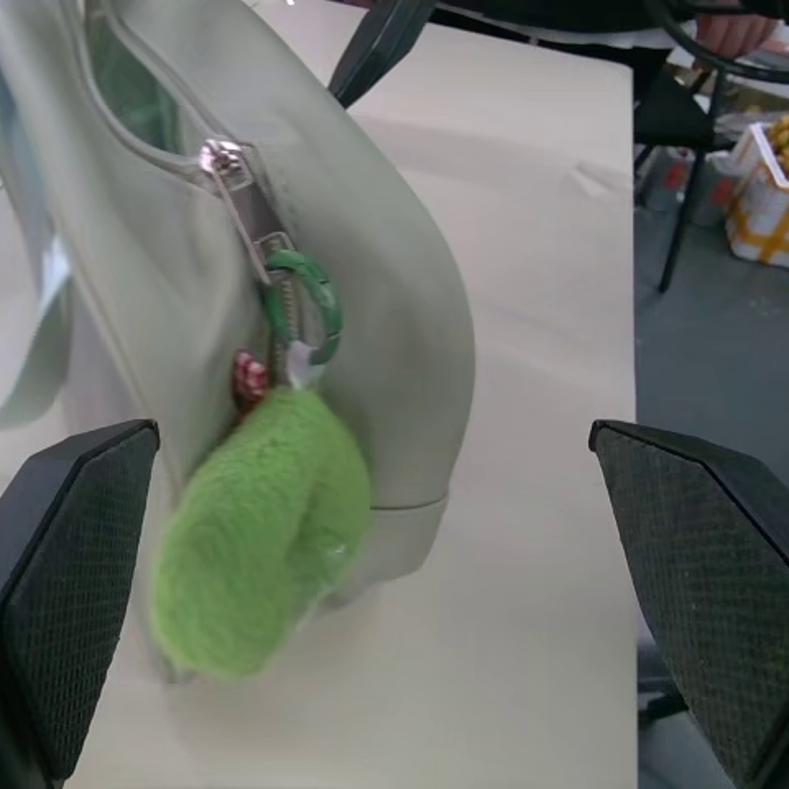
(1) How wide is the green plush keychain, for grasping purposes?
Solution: 2.3 inches wide.
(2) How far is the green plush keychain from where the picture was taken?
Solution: It's roughly 4.7 inches from the lens.
